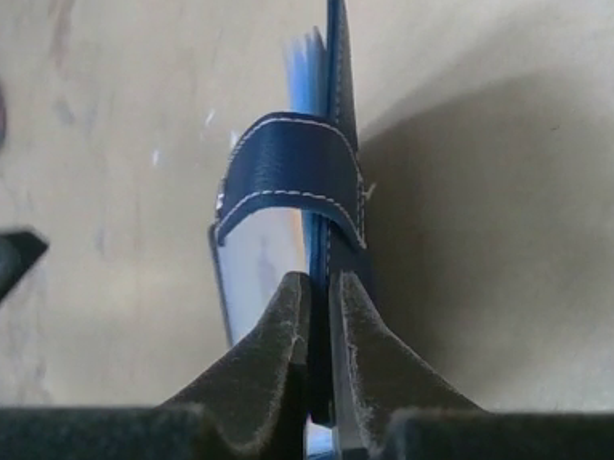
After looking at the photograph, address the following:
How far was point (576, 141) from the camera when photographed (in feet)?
0.584

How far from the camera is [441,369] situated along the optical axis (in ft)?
0.713

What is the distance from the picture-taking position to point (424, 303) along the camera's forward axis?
22.2cm

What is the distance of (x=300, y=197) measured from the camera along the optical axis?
0.145 metres

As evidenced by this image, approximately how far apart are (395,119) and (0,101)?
0.418 meters

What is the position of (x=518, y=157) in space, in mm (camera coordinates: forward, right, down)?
(192, 59, -20)

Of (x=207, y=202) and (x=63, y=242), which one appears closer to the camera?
(x=207, y=202)

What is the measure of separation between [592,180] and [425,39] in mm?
71

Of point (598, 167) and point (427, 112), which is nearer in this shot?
point (598, 167)

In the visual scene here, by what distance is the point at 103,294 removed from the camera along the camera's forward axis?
0.413 metres

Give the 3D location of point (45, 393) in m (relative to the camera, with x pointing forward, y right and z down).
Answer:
(0.497, -0.184, 0.115)

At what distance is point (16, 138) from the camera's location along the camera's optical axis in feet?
1.709

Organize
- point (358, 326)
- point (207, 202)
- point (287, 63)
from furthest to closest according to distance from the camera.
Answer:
point (207, 202) → point (287, 63) → point (358, 326)

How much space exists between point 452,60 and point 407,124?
0.026m

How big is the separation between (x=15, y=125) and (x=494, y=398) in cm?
44.0

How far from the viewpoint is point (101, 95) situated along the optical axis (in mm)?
402

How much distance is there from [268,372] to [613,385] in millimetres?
119

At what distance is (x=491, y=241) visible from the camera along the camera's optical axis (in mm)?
201

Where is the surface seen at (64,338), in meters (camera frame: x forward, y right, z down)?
(0.462, -0.159, 0.071)

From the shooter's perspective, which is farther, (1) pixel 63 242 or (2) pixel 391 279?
(1) pixel 63 242

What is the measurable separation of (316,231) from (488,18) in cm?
9.3

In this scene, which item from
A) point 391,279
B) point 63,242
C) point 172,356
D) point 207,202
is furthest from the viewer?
point 63,242

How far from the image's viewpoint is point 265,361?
9.5 cm
